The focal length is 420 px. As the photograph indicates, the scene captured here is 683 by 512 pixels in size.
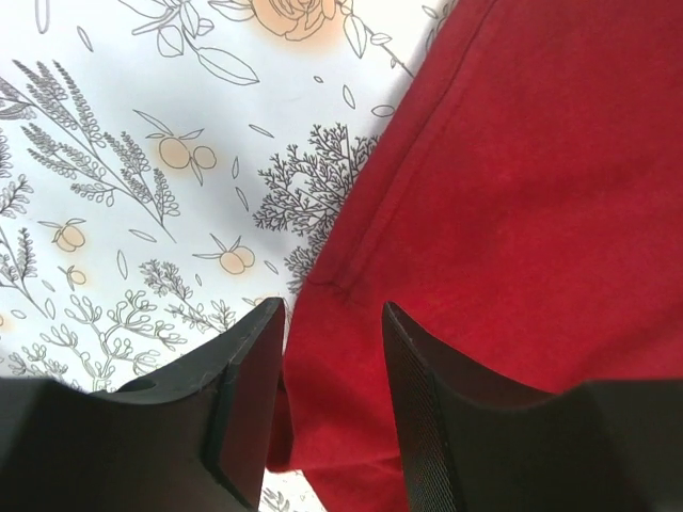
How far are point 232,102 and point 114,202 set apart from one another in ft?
0.205

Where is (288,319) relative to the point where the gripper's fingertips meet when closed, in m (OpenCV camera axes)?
(-0.018, 0.008, 0.033)

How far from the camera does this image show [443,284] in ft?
0.538

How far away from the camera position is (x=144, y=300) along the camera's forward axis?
18.4 centimetres

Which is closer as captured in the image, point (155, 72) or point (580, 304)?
point (155, 72)

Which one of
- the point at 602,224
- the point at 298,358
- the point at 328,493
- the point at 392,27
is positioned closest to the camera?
the point at 392,27

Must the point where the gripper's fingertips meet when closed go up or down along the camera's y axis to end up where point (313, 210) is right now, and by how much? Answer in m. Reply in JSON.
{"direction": "up", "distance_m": 0.036}

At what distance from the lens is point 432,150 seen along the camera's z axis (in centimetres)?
13.9

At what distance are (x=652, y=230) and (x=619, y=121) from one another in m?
0.044

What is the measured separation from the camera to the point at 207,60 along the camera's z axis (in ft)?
0.437

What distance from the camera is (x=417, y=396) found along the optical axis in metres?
0.078

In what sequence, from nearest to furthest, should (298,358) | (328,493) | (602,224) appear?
(602,224), (298,358), (328,493)

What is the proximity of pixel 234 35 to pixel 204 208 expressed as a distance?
2.42 inches

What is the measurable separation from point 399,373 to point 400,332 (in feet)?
0.040

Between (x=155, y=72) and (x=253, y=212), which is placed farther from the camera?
(x=253, y=212)

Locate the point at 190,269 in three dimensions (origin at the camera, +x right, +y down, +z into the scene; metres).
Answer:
(-0.059, 0.004, 0.174)

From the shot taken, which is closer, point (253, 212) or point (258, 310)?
point (258, 310)

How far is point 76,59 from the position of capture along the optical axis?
13.5 centimetres

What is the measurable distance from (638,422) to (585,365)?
0.174 m

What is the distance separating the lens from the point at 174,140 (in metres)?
0.147

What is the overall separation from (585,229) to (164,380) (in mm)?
144

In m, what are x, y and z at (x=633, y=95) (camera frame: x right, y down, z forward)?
(0.091, -0.050, 0.125)

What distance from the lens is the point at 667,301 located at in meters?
0.159

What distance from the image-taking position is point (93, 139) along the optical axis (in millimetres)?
149

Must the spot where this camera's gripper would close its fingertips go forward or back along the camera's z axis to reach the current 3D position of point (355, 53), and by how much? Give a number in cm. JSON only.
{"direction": "back", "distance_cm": 2.0}

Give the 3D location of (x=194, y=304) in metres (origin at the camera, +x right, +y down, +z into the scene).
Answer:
(-0.061, 0.020, 0.183)

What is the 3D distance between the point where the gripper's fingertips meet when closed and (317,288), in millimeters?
23
